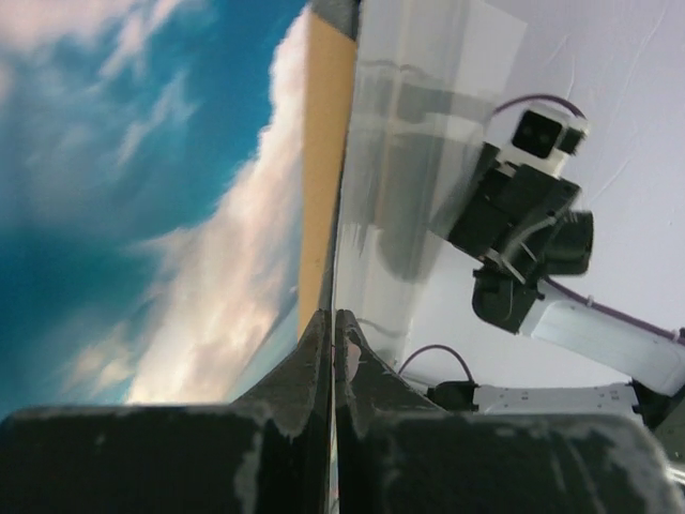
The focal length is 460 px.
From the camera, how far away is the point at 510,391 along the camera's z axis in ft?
2.111

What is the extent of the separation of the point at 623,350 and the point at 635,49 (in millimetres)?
408

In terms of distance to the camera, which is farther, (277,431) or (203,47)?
(203,47)

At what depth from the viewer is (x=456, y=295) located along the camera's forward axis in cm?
91.2

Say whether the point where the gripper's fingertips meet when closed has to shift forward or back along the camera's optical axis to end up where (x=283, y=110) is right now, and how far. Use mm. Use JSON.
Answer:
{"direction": "forward", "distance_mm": 21}

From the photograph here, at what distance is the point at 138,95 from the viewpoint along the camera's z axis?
0.103 metres

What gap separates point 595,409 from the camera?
581 mm

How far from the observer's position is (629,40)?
622 millimetres

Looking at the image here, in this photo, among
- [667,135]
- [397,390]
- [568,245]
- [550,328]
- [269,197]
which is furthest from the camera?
[667,135]

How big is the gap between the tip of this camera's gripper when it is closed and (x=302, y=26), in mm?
104

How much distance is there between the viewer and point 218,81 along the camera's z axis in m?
0.129

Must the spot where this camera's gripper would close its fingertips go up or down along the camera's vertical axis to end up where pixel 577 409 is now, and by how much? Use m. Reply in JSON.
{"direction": "down", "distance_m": 0.177}

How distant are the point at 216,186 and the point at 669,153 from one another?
74.8 cm

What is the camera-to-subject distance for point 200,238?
0.462 ft

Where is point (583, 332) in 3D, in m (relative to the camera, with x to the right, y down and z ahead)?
(0.278, 0.087, 0.532)

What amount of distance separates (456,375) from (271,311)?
867 mm

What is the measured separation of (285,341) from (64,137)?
0.166m

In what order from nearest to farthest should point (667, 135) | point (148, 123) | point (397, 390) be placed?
point (397, 390)
point (148, 123)
point (667, 135)

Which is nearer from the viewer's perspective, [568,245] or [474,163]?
[474,163]

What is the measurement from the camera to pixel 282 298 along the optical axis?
0.218m

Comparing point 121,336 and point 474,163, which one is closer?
point 121,336

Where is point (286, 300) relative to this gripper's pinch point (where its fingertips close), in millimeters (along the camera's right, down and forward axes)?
(-24, 2, 76)

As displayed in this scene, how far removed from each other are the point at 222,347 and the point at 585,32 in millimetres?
689

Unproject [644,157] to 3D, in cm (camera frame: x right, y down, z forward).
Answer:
(44.8, -14.7, 68.4)

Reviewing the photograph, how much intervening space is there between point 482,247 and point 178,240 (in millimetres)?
361

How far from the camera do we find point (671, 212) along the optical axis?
70.7 centimetres

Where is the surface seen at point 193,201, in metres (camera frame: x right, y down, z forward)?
(-0.043, -0.016, 0.132)
